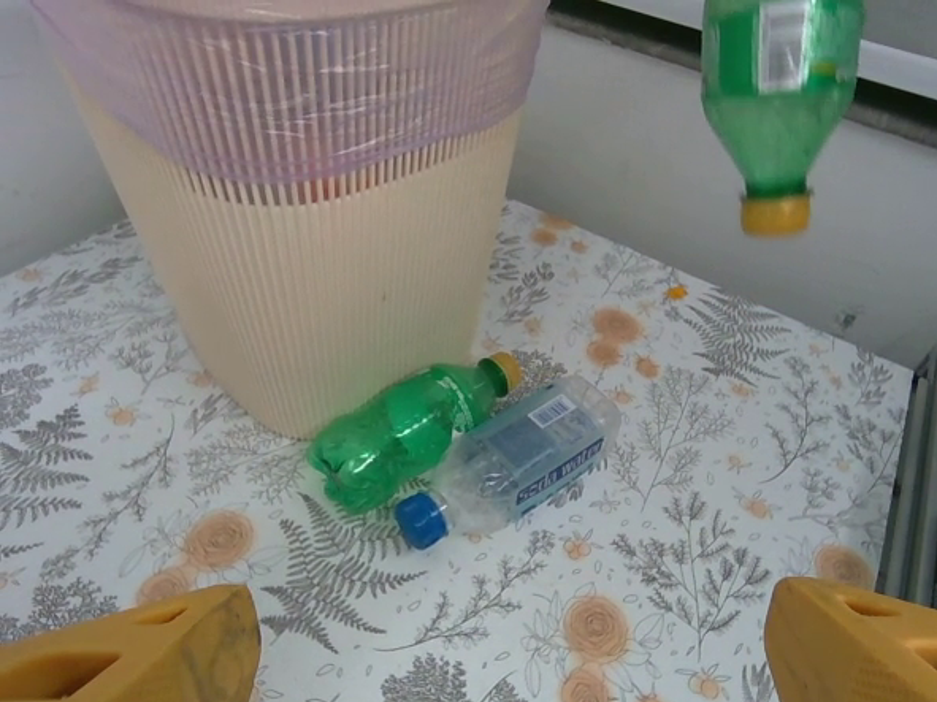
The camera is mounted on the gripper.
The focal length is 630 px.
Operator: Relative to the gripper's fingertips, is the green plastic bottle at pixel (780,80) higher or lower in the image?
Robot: higher
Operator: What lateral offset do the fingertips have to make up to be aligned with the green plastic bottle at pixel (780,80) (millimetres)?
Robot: right 104 mm
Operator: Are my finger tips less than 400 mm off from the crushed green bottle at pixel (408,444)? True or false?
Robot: true
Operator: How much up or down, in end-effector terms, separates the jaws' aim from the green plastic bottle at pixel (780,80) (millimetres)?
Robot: up 74 mm
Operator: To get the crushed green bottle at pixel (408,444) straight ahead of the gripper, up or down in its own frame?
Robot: down
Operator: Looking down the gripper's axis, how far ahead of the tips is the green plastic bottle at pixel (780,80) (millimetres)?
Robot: about 196 mm
